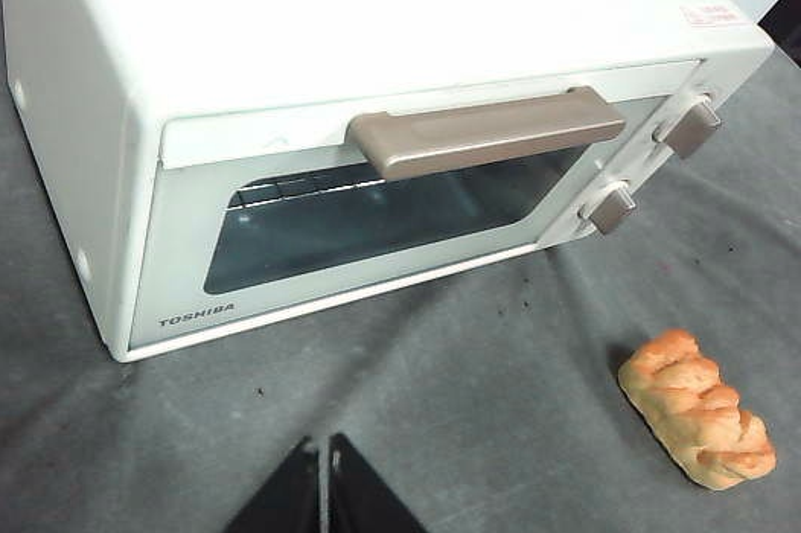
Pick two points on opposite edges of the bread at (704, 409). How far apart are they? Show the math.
Real size ≈ 5.6 cm
Edges: (662, 443), (731, 388)
Size in pixels = √((731 − 662)² + (443 − 388)²) = 88 px
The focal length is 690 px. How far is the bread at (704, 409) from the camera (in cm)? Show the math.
Distance from the camera = focal length × real size / size in pixels = 690 × 5.6 / 88 = 43.9 cm
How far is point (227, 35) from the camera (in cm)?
24.3
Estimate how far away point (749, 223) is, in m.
0.653
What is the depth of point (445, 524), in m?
0.391
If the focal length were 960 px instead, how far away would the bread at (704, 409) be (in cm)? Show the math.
Distance from the camera = focal length × real size / size in pixels = 960 × 5.6 / 88 = 61.1 cm
